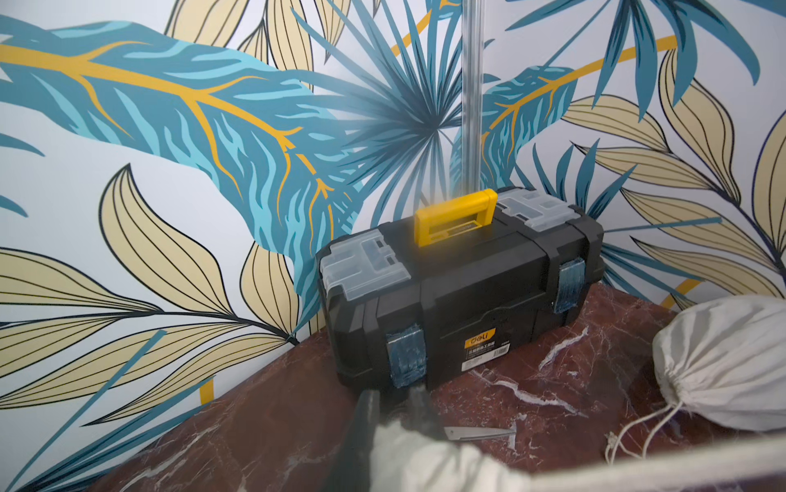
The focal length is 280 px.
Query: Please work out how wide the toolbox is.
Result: Around 9.4 inches.
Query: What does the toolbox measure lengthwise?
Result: Around 15.4 inches.
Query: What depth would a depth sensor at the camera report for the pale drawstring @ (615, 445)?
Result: Around 12.9 inches.
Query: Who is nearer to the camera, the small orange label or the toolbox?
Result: The toolbox.
